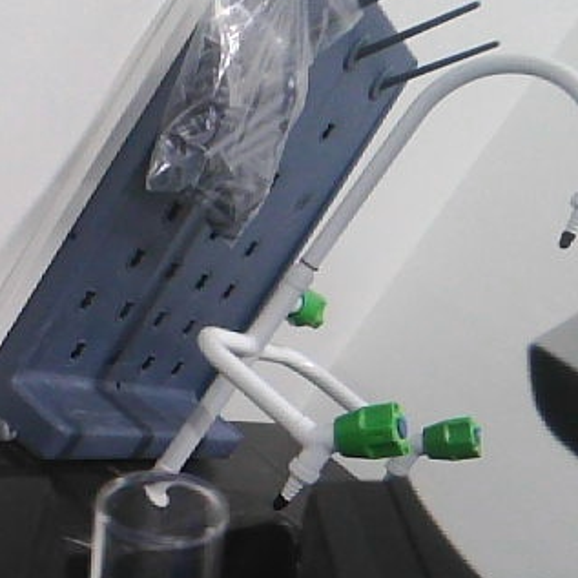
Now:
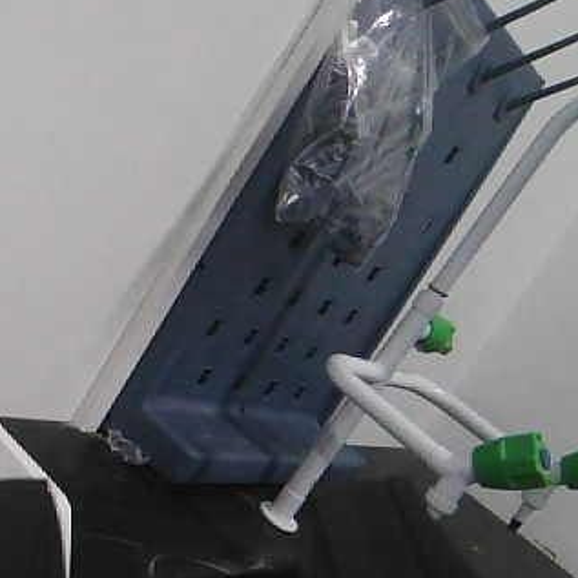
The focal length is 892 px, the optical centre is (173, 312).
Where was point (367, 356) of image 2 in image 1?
[242, 330]
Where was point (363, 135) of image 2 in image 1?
[235, 105]
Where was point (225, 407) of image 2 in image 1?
[100, 382]
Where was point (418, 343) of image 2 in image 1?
[290, 317]
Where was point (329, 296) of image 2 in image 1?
[206, 270]
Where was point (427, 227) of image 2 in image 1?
[304, 202]
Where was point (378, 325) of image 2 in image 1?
[256, 300]
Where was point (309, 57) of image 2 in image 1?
[182, 23]
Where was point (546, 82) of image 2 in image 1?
[418, 62]
